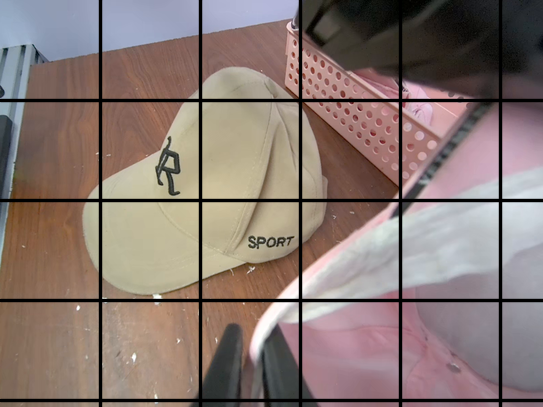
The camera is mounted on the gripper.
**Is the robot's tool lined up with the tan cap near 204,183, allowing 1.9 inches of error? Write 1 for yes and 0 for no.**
1

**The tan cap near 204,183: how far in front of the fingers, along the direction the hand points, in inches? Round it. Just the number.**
5

